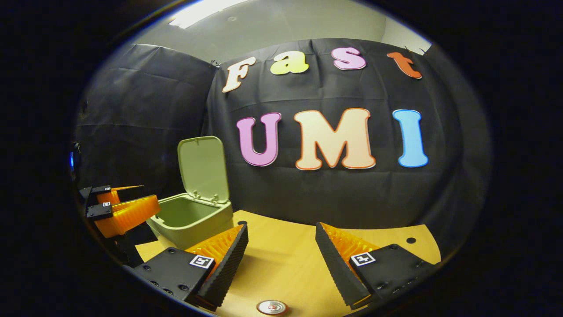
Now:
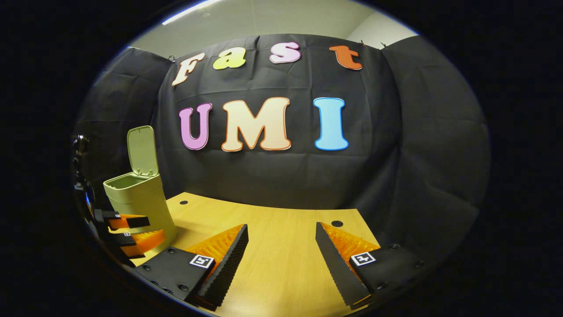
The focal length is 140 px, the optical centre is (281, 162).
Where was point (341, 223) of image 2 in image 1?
[414, 240]
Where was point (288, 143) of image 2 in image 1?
[373, 160]
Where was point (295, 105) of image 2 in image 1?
[375, 118]
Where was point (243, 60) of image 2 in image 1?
[306, 65]
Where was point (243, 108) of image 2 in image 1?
[320, 120]
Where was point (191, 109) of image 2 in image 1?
[252, 119]
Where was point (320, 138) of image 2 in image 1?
[403, 154]
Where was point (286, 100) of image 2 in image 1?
[366, 112]
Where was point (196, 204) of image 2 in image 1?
[258, 225]
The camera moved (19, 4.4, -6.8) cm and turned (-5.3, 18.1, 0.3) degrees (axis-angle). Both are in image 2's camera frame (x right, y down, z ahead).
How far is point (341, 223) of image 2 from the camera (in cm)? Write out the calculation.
Same point in image 1: (414, 240)
Lens distortion: too large to triangulate
Depth by eye ≈ 55.9 cm
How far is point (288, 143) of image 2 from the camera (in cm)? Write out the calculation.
Same point in image 1: (373, 160)
Lens distortion: too large to triangulate
Depth by eye ≈ 68.5 cm
